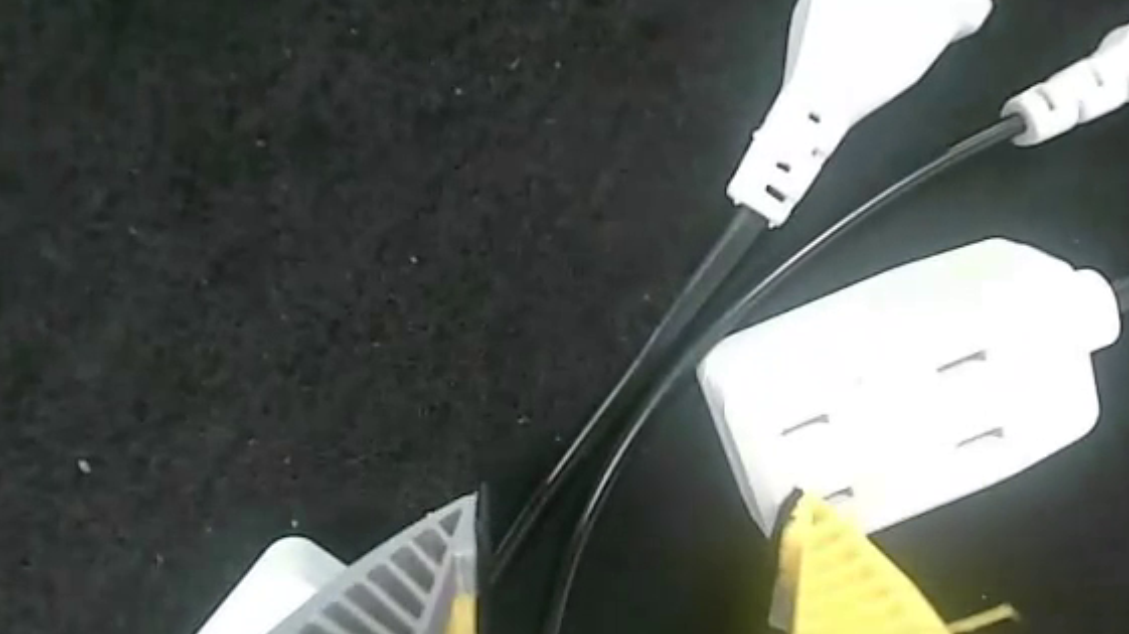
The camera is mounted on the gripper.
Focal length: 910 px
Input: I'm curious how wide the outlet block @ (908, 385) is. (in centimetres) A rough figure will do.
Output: approx. 3 centimetres
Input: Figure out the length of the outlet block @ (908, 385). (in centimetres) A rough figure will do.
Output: approx. 6 centimetres
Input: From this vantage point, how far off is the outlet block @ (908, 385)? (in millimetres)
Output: approx. 119 millimetres
